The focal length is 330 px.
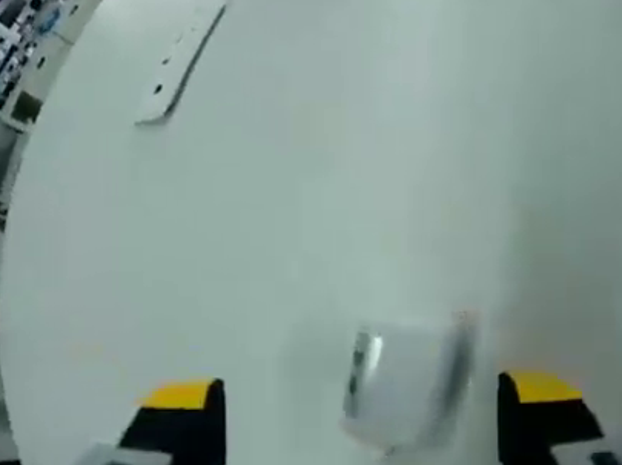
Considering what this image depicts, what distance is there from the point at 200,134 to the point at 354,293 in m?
0.154

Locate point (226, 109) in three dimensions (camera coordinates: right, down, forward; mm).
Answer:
(-60, -84, 208)

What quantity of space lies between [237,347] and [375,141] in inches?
5.19

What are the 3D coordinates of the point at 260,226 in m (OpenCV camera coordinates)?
(-0.028, -0.003, 0.175)

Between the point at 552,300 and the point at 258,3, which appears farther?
the point at 258,3

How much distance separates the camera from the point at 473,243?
0.128 m

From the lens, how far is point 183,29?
0.270 m

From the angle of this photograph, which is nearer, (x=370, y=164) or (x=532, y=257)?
(x=532, y=257)

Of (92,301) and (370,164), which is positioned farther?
(92,301)

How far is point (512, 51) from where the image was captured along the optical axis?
5.26 inches

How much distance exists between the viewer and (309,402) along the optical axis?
0.478 ft

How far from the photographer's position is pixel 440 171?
14.0 centimetres

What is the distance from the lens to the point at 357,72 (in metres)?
0.170

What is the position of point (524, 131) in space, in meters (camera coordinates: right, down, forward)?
(0.101, -0.050, 0.126)

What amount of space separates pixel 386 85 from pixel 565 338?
15.7cm

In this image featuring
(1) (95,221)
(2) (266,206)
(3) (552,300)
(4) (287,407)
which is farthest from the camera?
(1) (95,221)

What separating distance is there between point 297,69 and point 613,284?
21.5cm

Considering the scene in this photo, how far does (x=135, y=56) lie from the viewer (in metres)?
0.308

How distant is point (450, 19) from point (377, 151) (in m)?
0.103

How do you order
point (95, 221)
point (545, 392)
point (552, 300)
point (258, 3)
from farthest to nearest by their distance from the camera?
point (95, 221) → point (258, 3) → point (552, 300) → point (545, 392)

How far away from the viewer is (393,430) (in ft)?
0.311

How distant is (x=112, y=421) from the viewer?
0.213 metres

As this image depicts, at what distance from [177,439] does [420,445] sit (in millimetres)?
108
